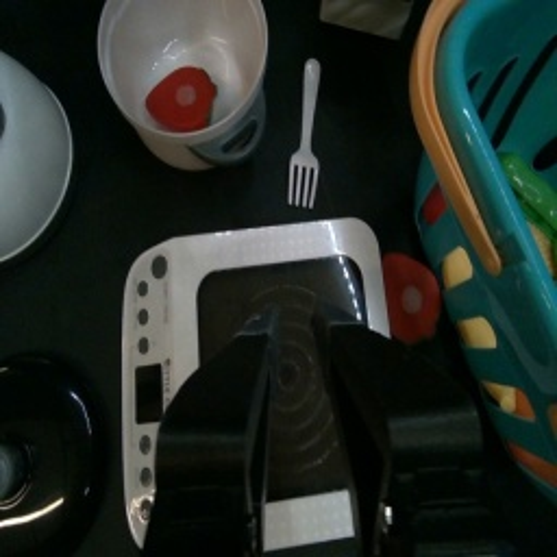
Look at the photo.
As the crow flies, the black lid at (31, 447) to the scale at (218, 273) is one hundred forty-one millimetres.
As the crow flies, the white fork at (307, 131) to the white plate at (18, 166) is two hundred thirteen millimetres.
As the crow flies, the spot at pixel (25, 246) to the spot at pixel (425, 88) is two hundred seventy-nine millimetres.
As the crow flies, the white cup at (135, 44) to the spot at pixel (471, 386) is three hundred twenty-three millimetres.
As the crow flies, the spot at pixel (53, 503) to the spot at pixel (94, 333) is eighty-three millimetres.
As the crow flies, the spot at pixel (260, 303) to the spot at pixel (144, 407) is ninety millimetres.
